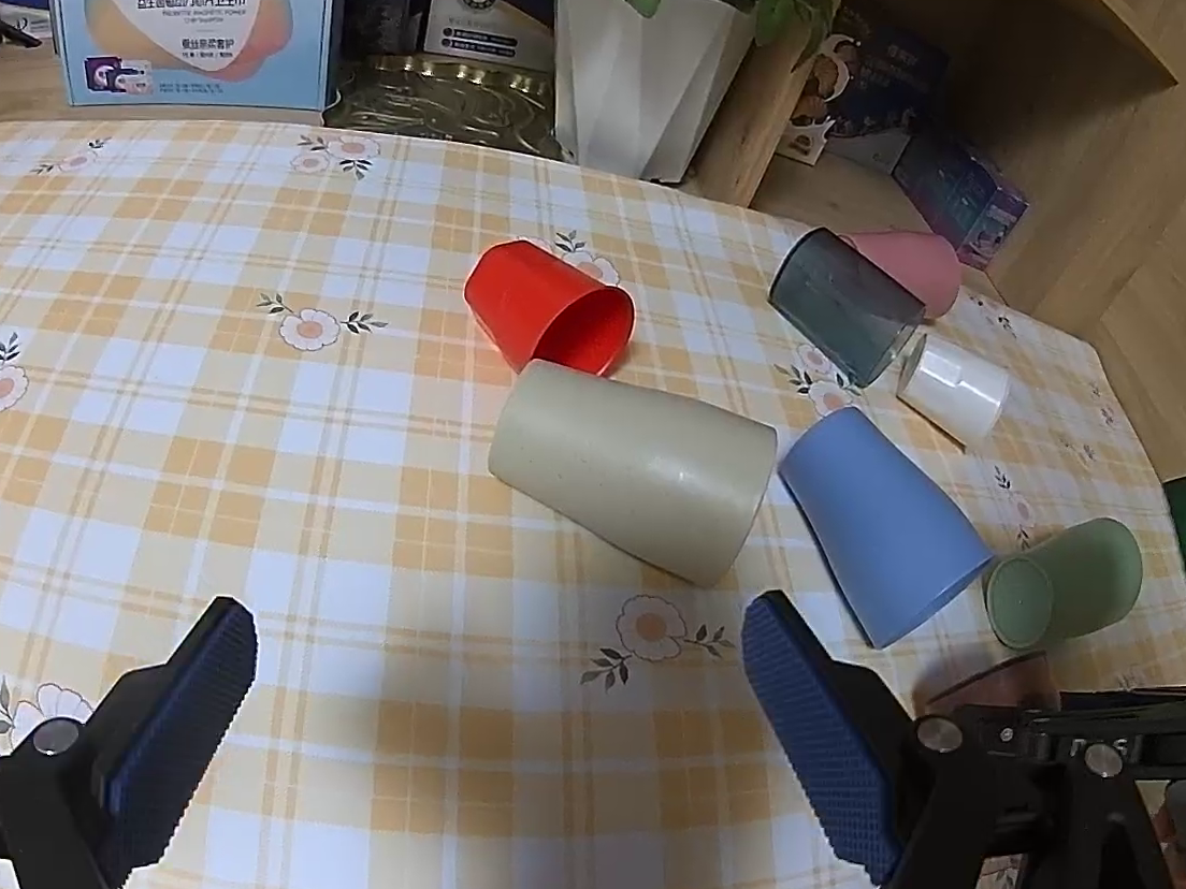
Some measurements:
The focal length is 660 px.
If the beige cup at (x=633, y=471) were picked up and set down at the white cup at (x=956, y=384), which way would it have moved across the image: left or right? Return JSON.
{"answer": "right"}
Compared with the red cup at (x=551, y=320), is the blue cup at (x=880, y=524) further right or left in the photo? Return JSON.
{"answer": "right"}
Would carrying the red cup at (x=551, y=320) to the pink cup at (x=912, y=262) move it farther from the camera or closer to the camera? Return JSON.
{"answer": "farther"}
